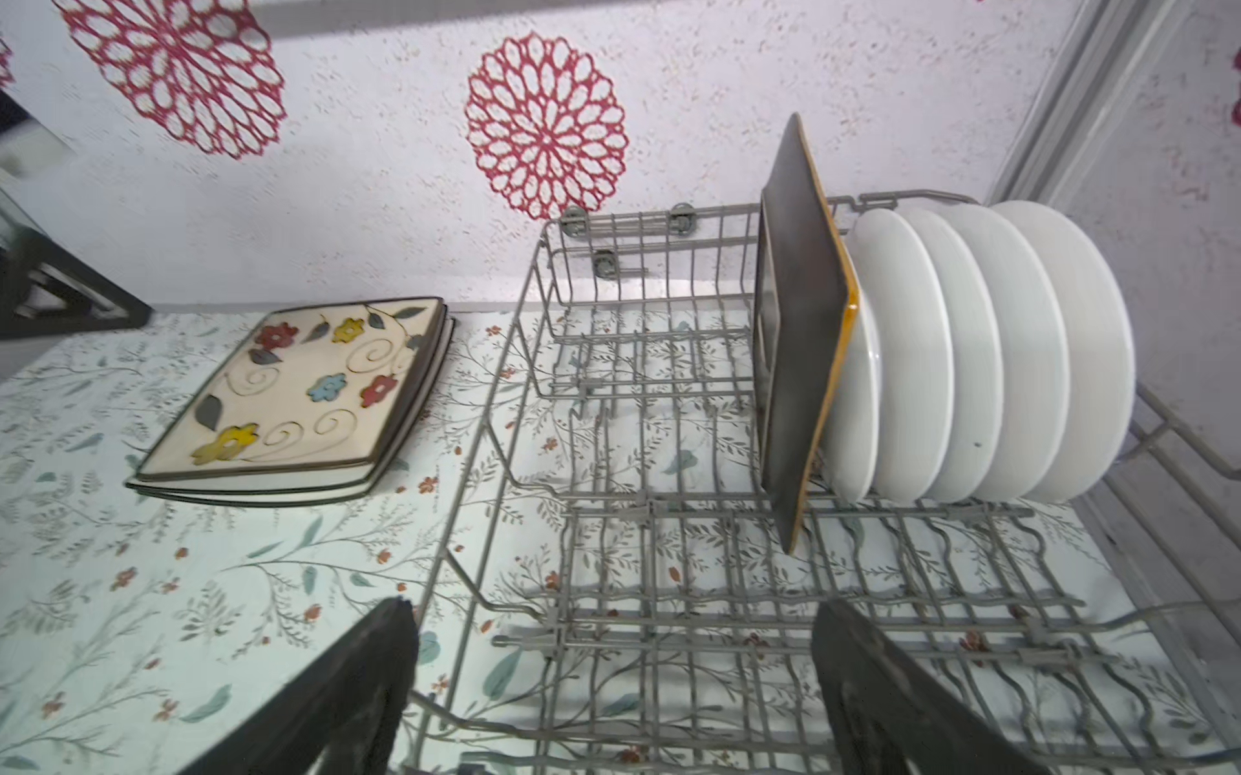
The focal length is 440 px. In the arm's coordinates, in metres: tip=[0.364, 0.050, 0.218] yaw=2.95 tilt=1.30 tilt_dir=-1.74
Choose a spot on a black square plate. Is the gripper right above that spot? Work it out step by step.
Black square plate: pixel (795, 336)
Spot straight below the gripper: below the image
Gap right in the image: about 0.082 m
Gap up in the image: about 0.121 m
Image right, in the arm's axes = (cos(yaw), sin(yaw)) = (cos(2.95), sin(2.95)) = (-0.982, 0.190)
Image up, in the arm's axes = (-sin(yaw), cos(yaw)) = (-0.190, -0.982)
Move = gap right * image right + gap up * image up = 0.082 * (-0.982, 0.190) + 0.121 * (-0.190, -0.982) = (-0.104, -0.103) m
Target = tip + move = (0.364, 0.050) + (-0.104, -0.103) = (0.260, -0.053) m
Length of the move = sqrt((-0.104)^2 + (-0.103)^2) = 0.146 m
Lined up (within 0.02 m)? 0.146 >= 0.02, so no
